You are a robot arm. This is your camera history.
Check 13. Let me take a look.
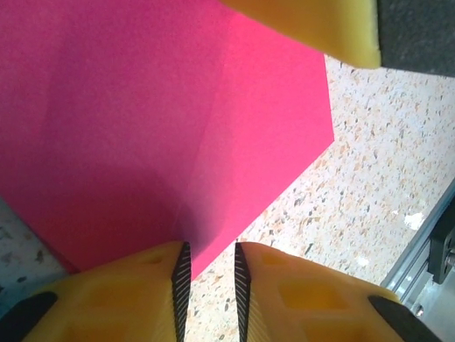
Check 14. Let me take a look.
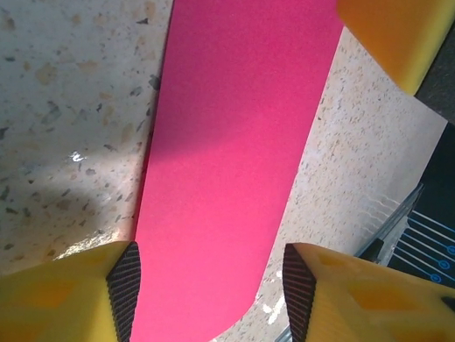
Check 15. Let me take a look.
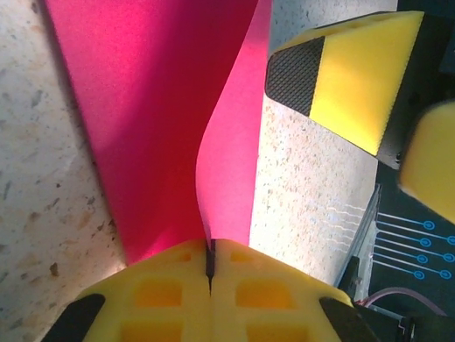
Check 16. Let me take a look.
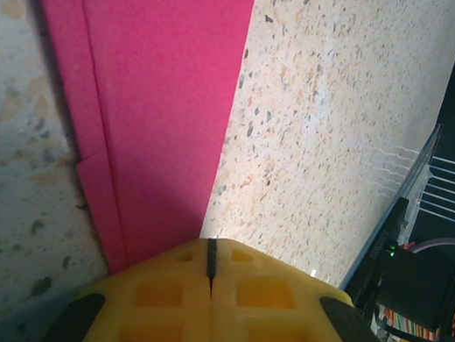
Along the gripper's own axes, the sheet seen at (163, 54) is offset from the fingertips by 0.9 cm left, 5.7 cm up and 0.4 cm back.
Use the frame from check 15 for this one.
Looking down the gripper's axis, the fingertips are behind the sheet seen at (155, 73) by 2.4 cm.
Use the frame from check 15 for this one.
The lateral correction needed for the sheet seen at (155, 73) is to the left.
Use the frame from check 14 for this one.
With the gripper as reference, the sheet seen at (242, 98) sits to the right.
